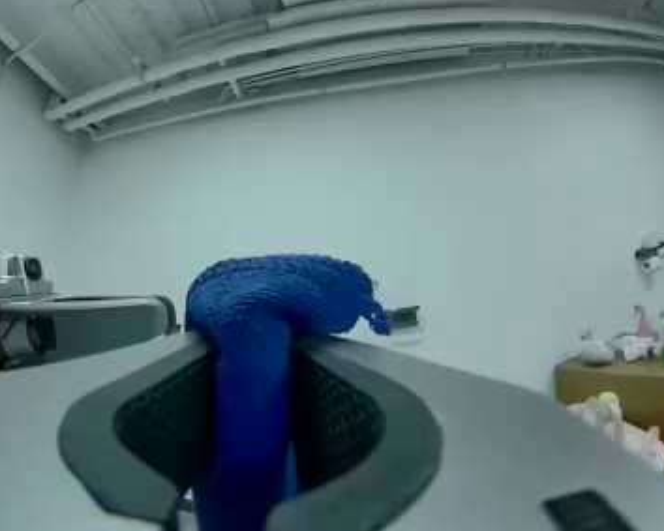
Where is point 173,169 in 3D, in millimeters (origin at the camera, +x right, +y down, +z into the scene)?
(-1085, -635, 1662)

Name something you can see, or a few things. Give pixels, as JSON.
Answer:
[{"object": "blue cloth", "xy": [276, 293]}]

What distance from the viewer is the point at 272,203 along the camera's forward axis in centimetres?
161.3

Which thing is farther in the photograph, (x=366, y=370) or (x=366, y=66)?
(x=366, y=66)

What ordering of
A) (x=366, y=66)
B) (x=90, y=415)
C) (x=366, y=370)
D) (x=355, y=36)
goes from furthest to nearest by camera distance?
(x=366, y=66) > (x=355, y=36) > (x=366, y=370) > (x=90, y=415)

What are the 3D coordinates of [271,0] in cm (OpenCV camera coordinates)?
(-29.1, -160.0, 122.6)

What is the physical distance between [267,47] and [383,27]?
2.231 ft

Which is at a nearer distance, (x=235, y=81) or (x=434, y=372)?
(x=434, y=372)

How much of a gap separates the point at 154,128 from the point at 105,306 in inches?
90.22

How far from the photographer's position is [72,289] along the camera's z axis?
5.022ft

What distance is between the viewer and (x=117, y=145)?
5.626 feet

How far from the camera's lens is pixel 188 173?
5.436 ft

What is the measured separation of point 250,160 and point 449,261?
1314 millimetres

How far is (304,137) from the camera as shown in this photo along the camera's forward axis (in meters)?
1.679

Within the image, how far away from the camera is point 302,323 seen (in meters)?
0.095

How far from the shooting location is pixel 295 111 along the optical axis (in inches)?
67.43

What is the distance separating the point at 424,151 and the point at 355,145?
42.8 centimetres

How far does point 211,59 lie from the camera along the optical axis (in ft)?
4.014
